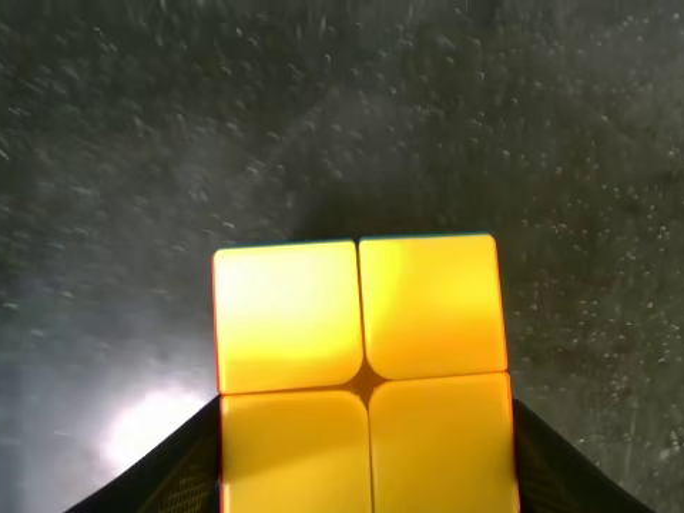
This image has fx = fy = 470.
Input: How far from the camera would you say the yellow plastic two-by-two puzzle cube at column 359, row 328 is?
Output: 3.3 inches from the camera.
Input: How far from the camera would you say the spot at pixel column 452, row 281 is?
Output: 3.3 inches from the camera.
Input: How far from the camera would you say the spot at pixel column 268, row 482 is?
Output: 3.1 inches from the camera.
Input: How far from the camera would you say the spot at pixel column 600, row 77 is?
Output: 5.7 inches from the camera.
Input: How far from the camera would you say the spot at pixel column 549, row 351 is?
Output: 5.5 inches from the camera.
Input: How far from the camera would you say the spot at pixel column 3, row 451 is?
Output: 5.2 inches from the camera.
